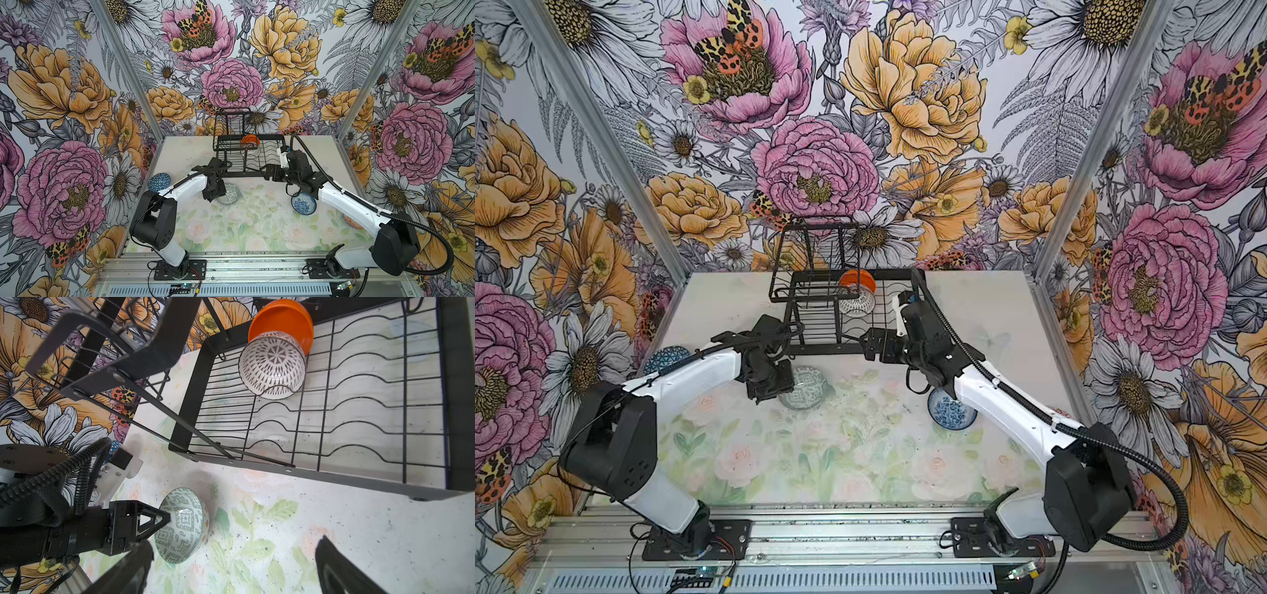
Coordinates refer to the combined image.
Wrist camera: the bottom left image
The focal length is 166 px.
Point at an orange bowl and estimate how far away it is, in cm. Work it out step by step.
Position in the image: (282, 317)
Opposite edges: (254, 317), (313, 331)
Span in pixels = √((313 − 254)² + (331 − 317)²) = 61 px
True span ≈ 9.7 cm
Depth = focal length × true span / span in pixels = 166 × 9.7 / 61 = 26.4 cm
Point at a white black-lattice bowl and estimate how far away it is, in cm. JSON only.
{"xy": [273, 365], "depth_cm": 31.3}
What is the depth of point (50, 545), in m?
0.189
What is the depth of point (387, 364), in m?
0.236
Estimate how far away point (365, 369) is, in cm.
24.9
